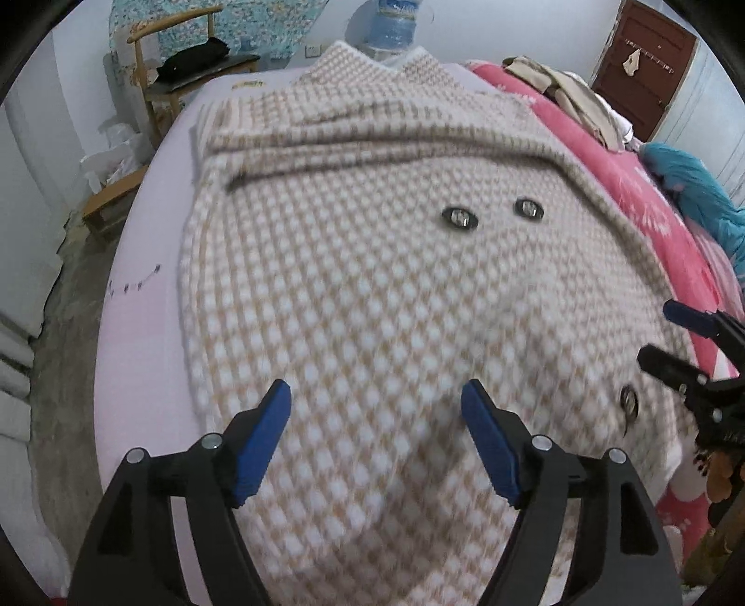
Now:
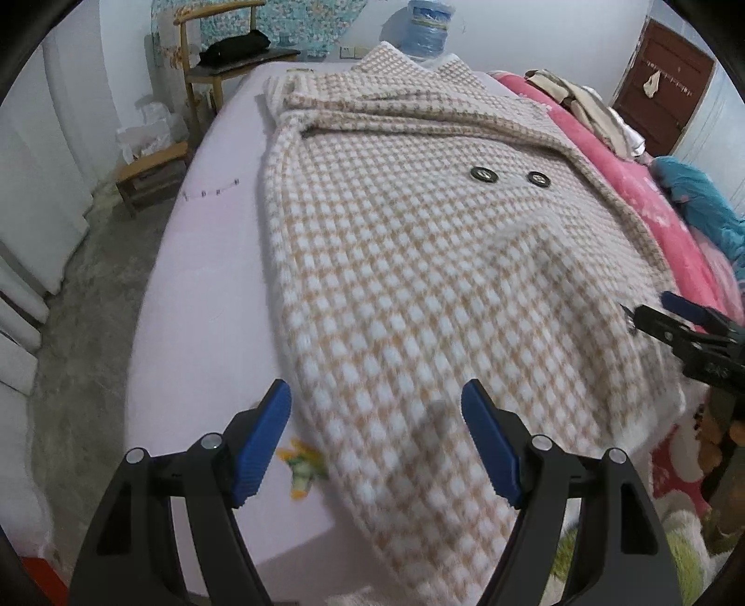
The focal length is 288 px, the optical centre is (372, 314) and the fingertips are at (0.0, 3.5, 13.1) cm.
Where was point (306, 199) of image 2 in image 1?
[226, 303]
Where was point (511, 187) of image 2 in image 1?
[495, 235]
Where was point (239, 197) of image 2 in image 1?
[161, 290]
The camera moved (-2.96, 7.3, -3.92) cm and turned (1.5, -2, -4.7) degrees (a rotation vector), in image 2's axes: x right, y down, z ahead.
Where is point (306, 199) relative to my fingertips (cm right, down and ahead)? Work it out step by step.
Same point in image 1: (226, 303)
Lens distortion: too large to triangulate
Depth ≈ 19.1 cm
Right of the camera ≈ -4.7 cm
Down from the camera ≈ -8.3 cm
From the fingertips = (right, down, depth) − fingertips = (-4.7, -8.3, 19.1) − (0.0, 3.5, 13.1) = (-4.7, -11.8, 6.0) cm
Between the fingers? no
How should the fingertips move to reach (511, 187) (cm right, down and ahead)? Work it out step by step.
Same point in image 1: (495, 235)
Lens distortion: too large to triangulate
Depth ≈ 22.8 cm
Right of the camera ≈ 13.0 cm
Down from the camera ≈ -11.9 cm
From the fingertips = (right, down, depth) − fingertips = (13.0, -11.9, 22.8) − (0.0, 3.5, 13.1) = (13.0, -15.4, 9.7) cm
Between the fingers? no
